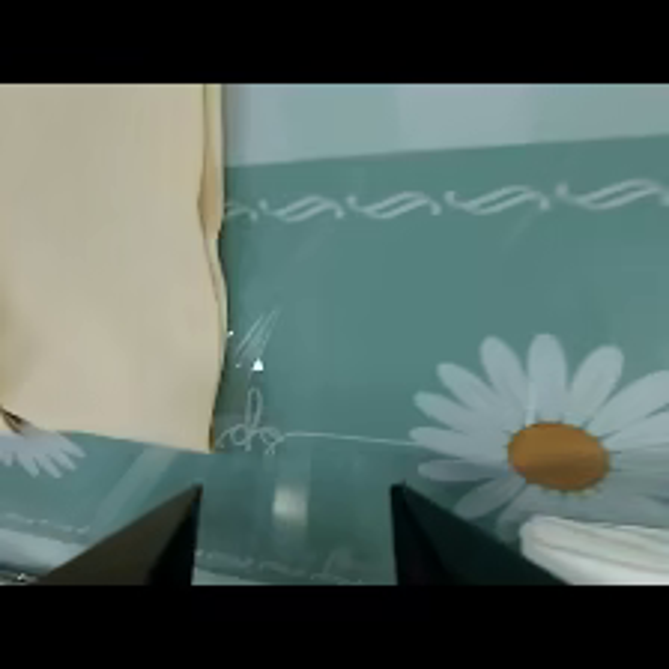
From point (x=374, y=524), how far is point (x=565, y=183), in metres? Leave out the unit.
0.202
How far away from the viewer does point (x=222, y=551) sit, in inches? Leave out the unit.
17.0
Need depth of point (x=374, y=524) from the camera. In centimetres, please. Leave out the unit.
36.0
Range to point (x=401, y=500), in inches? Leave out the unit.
7.2
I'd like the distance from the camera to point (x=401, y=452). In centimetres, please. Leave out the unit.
31.9
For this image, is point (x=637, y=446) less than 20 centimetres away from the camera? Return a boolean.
false
